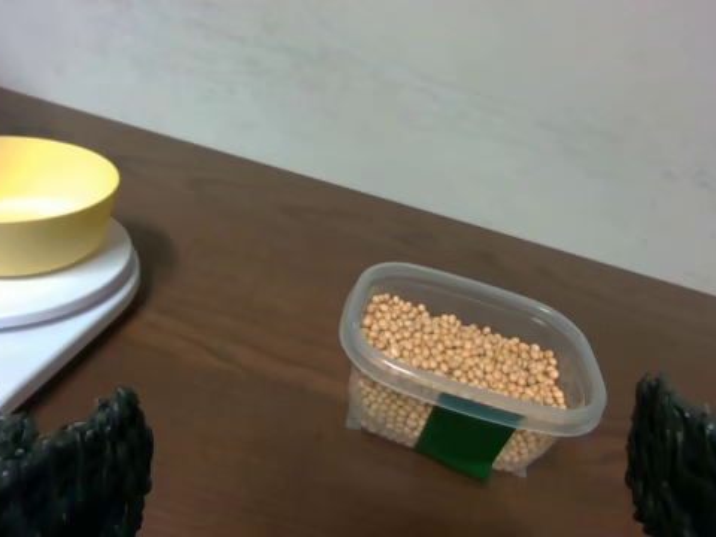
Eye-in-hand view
**Ignoring the half of the frame that the part of the bowl at pixel [12, 194] is in, which half remains to look at, left or right?
(A) left (B) right**
B

**Starting at the middle of the photo, does the path to the bowl at pixel [12, 194] head towards or away from the left border?
(A) away from (B) towards**
B

